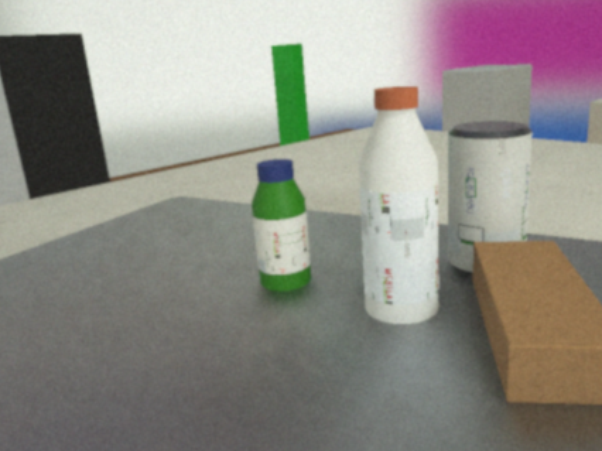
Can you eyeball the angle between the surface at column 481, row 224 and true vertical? 0 degrees
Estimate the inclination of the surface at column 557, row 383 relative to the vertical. 0 degrees
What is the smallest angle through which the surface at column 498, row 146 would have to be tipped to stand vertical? 0 degrees
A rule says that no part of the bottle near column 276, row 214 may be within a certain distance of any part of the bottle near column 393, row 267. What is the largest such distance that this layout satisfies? 6.2 cm
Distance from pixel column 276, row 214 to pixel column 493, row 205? 17.3 cm
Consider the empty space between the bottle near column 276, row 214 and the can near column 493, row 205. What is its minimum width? 12.2 cm
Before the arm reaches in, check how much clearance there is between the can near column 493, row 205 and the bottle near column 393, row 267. 4.9 cm
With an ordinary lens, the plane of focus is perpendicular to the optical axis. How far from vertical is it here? 18 degrees
